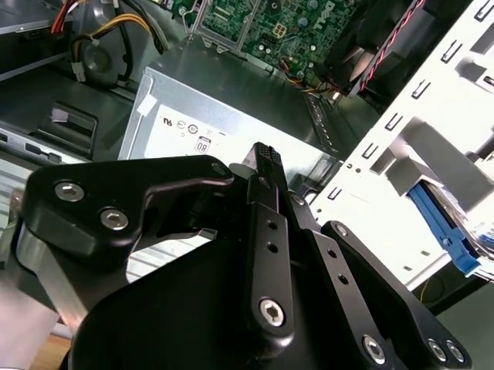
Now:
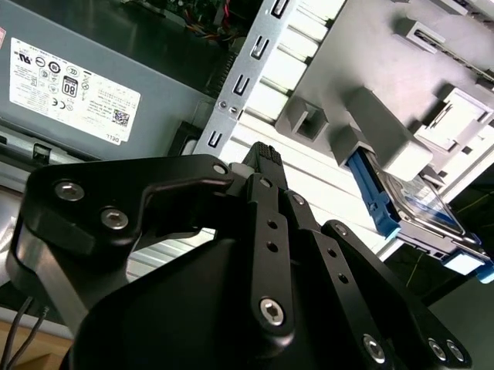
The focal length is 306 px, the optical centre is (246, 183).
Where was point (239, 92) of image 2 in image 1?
[366, 156]
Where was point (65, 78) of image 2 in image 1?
[200, 138]
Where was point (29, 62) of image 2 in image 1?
[171, 125]
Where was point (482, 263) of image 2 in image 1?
out of view
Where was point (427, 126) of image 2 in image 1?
[483, 159]
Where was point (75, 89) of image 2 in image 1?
[207, 146]
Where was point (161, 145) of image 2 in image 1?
hidden
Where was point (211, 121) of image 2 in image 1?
[334, 179]
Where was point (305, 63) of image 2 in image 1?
hidden
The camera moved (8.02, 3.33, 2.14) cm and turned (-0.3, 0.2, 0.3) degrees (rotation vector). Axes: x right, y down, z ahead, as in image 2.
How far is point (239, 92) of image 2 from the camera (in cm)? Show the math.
Same point in image 1: (366, 156)
Lens distortion: small
Corrected for the turn = (366, 156) rotated by (0.3, -0.2, -0.3) degrees = (365, 154)
Disparity in x = 365 - 239 = 126 px
Pixels from centre = 365 - 246 = 119 px
Depth = (focal length · move right - pixels from centre · move ahead) / disparity = (306 · 8.02 - 119 · 2.14) / 126 = (2454.12 - 254.66) / 126 = 2199.46 / 126 = 17.5 cm
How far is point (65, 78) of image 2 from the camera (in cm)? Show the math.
Same point in image 1: (200, 138)
Lens distortion: small
Corrected for the turn = (200, 138) rotated by (0.3, -0.2, -0.3) degrees = (199, 137)
Disparity in x = 199 - 65 = 134 px
Pixels from centre = 199 - 246 = -47 px
Depth = (focal length · move right - pixels from centre · move ahead) / disparity = (306 · 8.02 - (-47) · 2.14) / 134 = (2454.12 - (-100.58)) / 134 = 2554.7 / 134 = 19.1 cm
